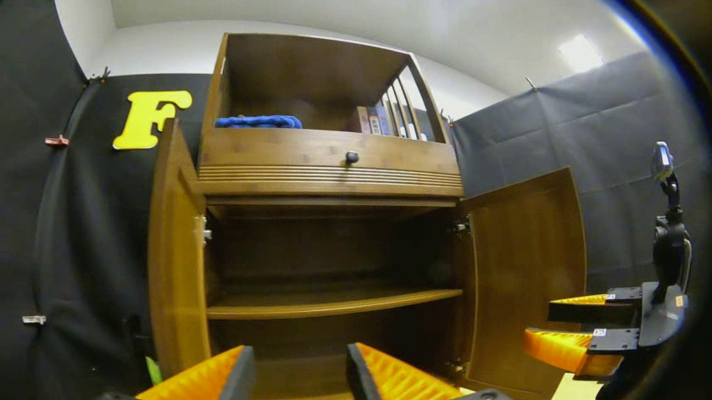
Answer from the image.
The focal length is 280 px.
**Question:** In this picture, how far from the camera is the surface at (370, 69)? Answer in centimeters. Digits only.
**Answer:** 86.7

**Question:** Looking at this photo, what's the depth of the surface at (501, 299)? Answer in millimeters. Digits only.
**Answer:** 445

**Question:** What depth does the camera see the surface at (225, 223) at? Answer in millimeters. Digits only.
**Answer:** 688

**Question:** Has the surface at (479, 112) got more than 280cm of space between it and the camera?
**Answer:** No.

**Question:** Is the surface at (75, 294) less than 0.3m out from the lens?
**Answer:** No.

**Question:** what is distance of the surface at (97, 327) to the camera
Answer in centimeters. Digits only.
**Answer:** 47.8

